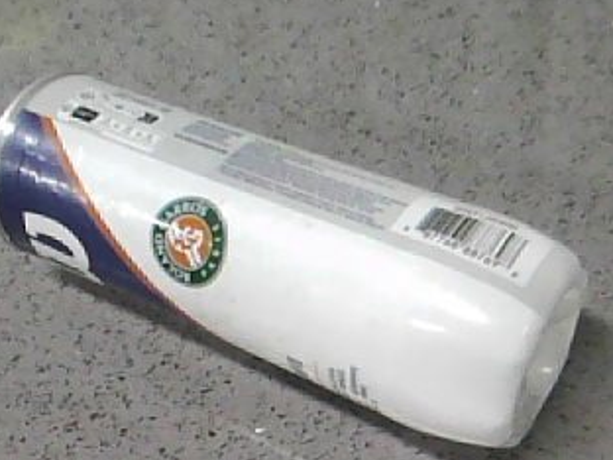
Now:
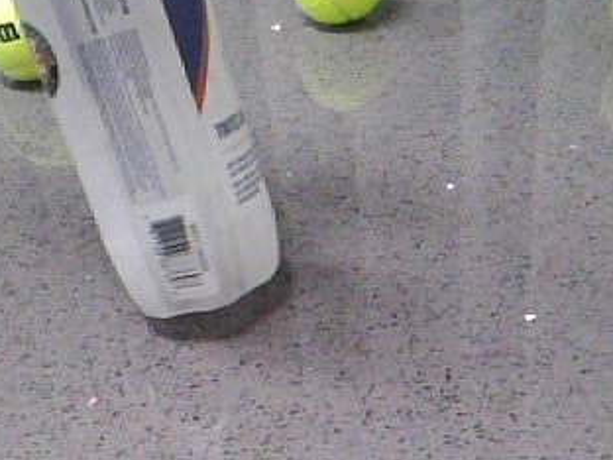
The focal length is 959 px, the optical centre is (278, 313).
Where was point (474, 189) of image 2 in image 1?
[504, 94]
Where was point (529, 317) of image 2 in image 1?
hidden
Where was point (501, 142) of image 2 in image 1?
[532, 21]
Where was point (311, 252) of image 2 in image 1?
hidden
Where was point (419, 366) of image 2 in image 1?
hidden
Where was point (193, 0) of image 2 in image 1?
moved
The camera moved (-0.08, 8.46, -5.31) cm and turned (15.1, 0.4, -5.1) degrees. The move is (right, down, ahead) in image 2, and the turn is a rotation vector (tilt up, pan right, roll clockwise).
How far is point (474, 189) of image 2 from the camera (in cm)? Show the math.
Match in image 1: (504, 94)
Lens distortion: small
Without the rotation = (504, 94) rotated by (-15.1, -0.4, 5.1) degrees = (499, 370)
Disparity in y = 370 - 189 = 181 px
Pixels from centre = 370 - 313 = 57 px
Depth = (focal length * move down - pixels from centre * move ahead) / disparity = (959 * 8.46 - 57 * (-5.31)) / 181 = (8113.14 - (-302.67)) / 181 = 8415.81 / 181 = 46.5 cm
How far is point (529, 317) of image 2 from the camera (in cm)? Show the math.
Match in image 1: hidden, so can't triangulate
Depth by eye ≈ 38.5 cm
